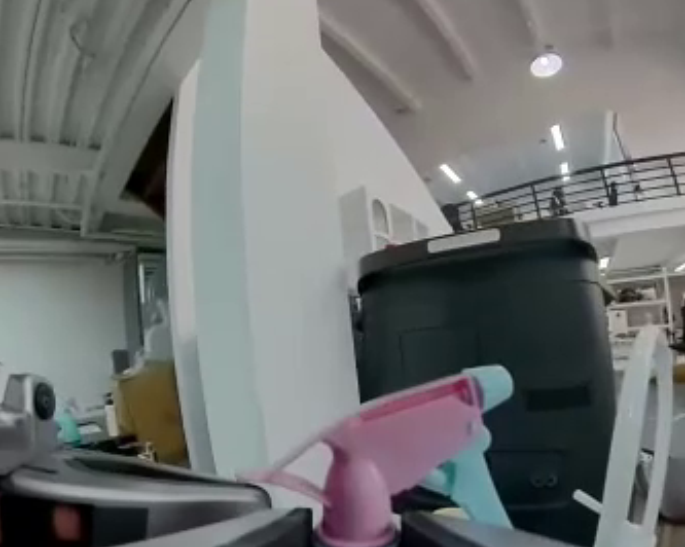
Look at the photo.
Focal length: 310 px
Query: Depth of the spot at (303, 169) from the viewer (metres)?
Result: 0.640
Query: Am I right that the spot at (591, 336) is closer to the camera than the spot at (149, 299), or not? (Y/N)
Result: Y.
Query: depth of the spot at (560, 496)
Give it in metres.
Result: 0.413
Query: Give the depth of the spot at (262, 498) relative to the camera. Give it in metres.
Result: 0.110
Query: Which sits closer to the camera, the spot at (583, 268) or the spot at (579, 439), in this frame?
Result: spot at (579, 439)
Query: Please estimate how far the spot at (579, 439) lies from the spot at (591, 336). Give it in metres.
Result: 0.196
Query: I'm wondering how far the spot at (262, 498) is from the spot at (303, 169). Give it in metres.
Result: 0.613
